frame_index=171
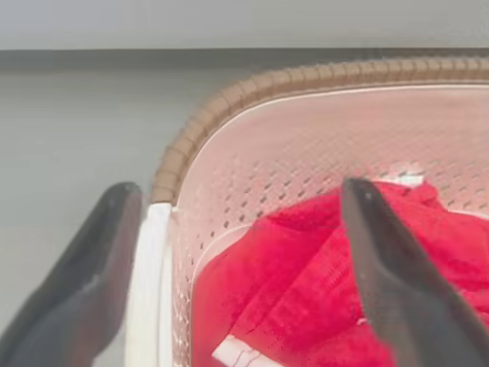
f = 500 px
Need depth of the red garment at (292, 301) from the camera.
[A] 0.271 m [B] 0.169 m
A
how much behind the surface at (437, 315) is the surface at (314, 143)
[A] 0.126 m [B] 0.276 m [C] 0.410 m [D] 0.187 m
D
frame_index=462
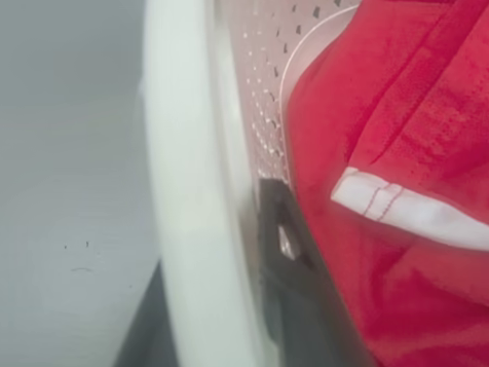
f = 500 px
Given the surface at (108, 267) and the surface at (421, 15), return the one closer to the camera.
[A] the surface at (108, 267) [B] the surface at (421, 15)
B
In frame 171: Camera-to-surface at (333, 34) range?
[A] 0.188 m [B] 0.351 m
B
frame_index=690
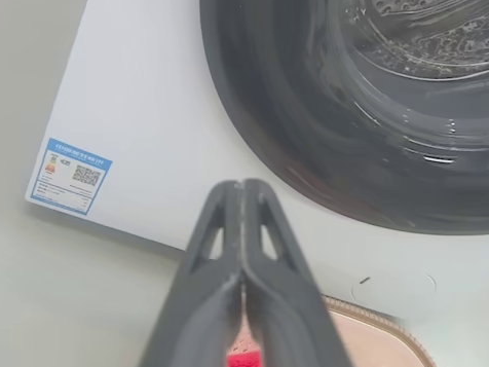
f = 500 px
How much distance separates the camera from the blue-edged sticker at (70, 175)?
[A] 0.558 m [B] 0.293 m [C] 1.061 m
A
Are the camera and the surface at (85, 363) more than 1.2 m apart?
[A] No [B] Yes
A
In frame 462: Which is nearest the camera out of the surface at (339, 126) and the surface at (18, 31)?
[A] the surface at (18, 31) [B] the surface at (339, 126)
B
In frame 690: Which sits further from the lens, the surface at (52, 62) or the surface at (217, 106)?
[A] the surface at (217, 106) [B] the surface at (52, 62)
B
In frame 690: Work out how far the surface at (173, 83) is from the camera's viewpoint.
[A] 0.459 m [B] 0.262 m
A
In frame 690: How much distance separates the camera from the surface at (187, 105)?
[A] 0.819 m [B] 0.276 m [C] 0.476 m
C
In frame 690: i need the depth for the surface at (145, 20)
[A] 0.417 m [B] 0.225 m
A
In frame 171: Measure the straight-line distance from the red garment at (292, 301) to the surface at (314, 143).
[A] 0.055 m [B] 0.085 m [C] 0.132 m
B
